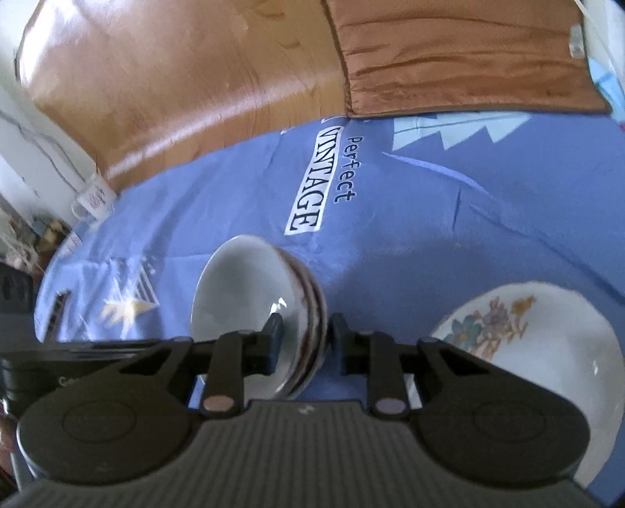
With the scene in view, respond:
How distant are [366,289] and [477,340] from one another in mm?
84

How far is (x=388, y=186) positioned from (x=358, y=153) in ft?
0.212

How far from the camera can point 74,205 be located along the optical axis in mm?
549

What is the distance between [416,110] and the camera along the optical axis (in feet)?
0.929

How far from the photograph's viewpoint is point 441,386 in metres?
0.060

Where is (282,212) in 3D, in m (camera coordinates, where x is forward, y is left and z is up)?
(0.274, 0.020, 0.035)

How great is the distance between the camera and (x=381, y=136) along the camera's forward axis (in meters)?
0.285

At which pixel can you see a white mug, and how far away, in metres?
[94, 197], 0.547 metres

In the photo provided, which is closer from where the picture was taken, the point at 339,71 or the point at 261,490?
the point at 261,490

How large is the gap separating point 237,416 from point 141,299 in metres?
0.283

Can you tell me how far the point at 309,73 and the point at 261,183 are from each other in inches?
8.02

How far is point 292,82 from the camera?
395mm

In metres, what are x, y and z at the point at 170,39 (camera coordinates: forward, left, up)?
(0.348, 0.218, 0.347)

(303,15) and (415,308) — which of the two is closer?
(415,308)

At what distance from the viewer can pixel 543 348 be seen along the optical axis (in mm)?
97

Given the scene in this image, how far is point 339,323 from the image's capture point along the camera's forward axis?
4.67 inches

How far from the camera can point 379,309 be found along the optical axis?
17.2 cm

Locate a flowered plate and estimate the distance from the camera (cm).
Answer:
(539, 352), 9.8 cm

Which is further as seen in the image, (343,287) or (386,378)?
(343,287)
